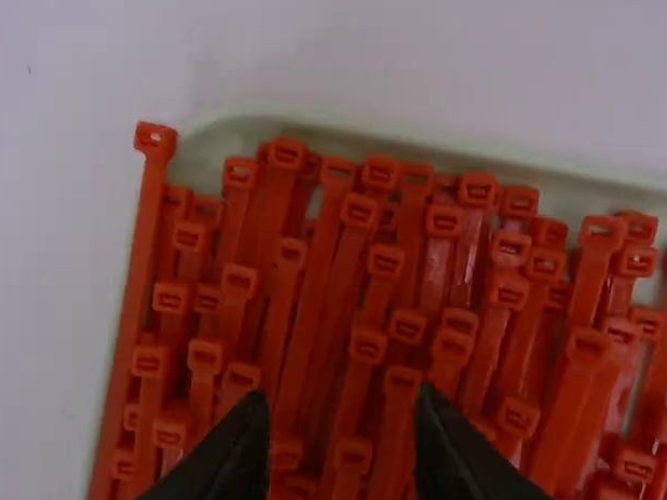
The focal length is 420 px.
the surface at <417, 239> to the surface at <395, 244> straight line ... 0.6 centimetres
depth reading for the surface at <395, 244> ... 11.2 centimetres
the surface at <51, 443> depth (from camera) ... 12.9 centimetres
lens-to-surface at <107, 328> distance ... 12.7 centimetres
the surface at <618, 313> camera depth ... 10.7 centimetres
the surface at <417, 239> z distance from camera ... 11.2 centimetres
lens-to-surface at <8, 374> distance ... 13.1 centimetres
